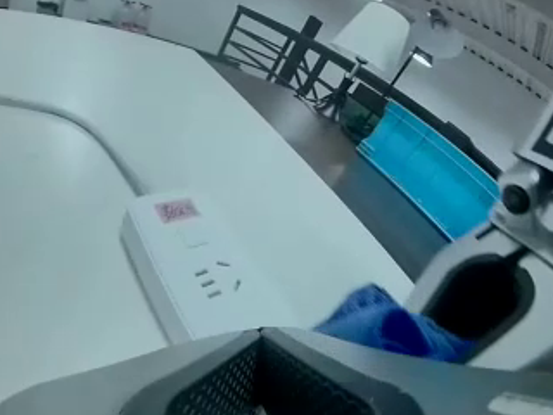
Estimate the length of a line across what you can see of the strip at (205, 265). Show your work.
True size: about 5.8 cm
Edges: (146, 293), (242, 249)
Apparent size = sqrt((242 - 146)^2 + (293 - 249)^2) = 106 px
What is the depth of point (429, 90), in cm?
357.3
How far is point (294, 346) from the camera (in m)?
0.085
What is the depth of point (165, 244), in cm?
13.0
